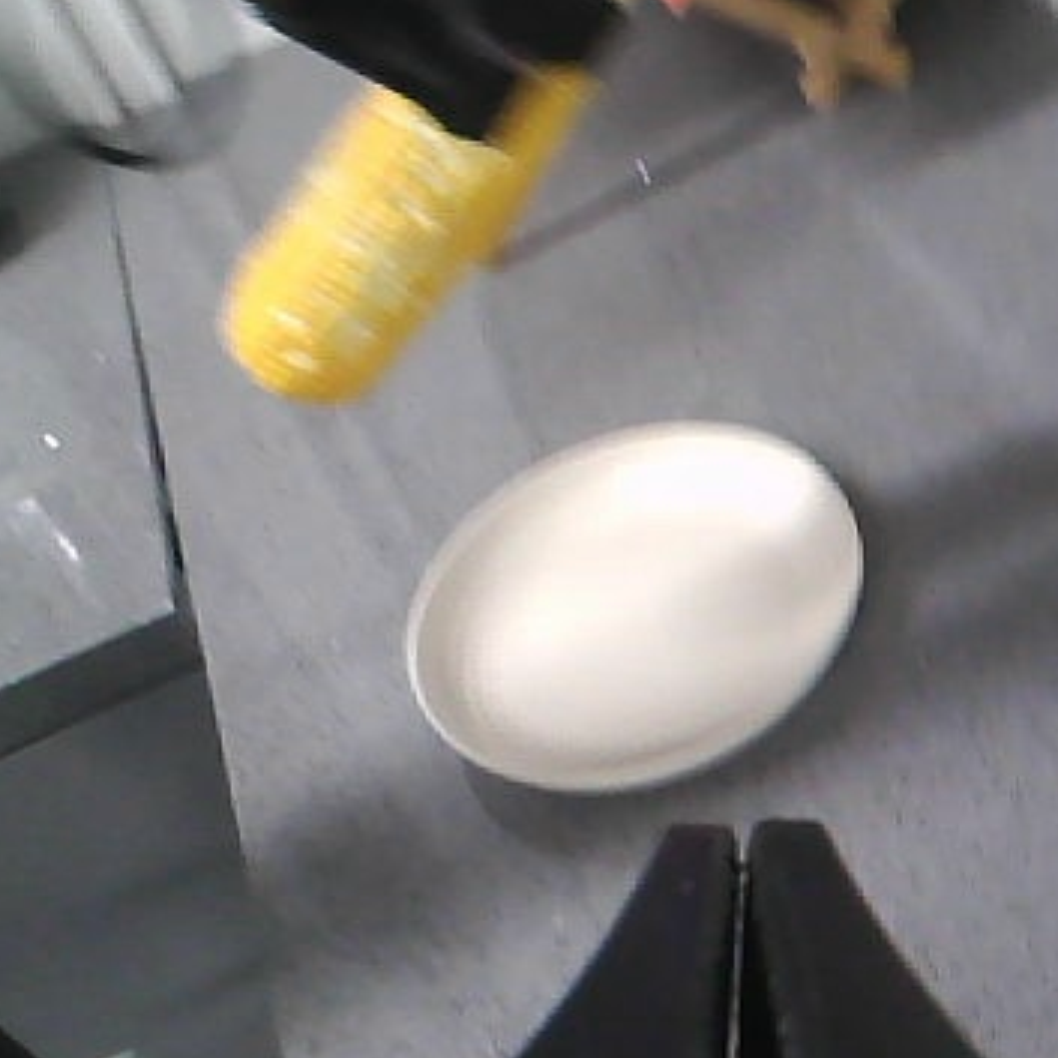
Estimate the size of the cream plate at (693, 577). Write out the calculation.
Physical size ≈ 19.4 cm
Edge pixels: (427, 711), (845, 502)
Size in pixels = √((845 - 427)² + (711 - 502)²) = 467 px
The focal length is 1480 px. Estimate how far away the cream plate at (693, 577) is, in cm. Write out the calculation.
Depth = focal length · physical size / size in pixels = 1480 · 19.4 / 467 = 61.5 cm
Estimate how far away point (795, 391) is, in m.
0.732
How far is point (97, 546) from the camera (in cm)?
75.6
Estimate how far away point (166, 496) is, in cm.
77.7
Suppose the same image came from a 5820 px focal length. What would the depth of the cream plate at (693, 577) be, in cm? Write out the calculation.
Depth = focal length · physical size / size in pixels = 5820 · 19.4 / 467 = 241.8 cm
